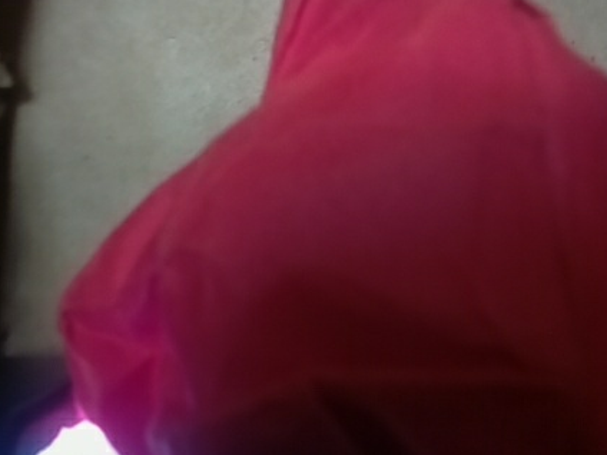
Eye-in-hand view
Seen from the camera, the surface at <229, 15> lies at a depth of 3 in.
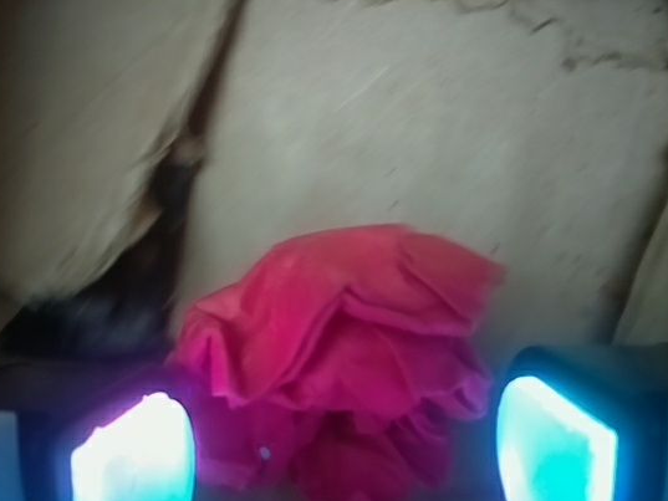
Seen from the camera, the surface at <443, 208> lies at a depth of 4 in.
